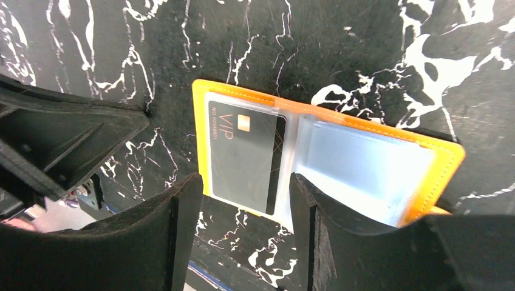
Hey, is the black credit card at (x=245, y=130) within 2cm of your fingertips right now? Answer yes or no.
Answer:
no
